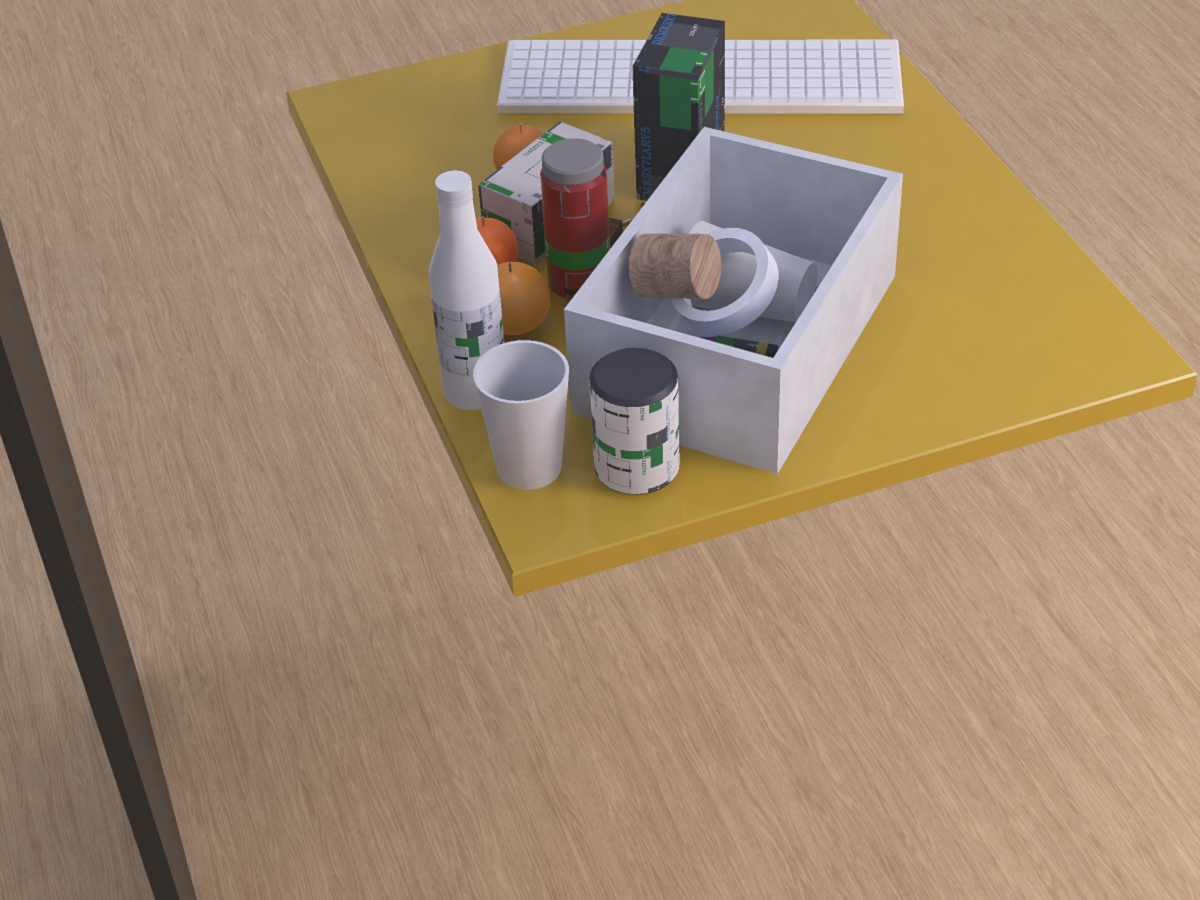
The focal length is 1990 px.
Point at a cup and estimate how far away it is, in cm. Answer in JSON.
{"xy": [527, 423], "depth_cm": 166.1}
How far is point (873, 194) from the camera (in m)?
1.856
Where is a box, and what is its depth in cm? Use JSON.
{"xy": [676, 93], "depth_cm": 192.6}
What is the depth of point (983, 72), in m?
3.705
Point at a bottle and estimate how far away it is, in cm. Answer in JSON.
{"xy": [462, 291], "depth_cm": 171.0}
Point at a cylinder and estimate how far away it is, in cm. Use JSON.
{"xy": [675, 266], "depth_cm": 174.3}
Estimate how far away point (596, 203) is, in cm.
183.7
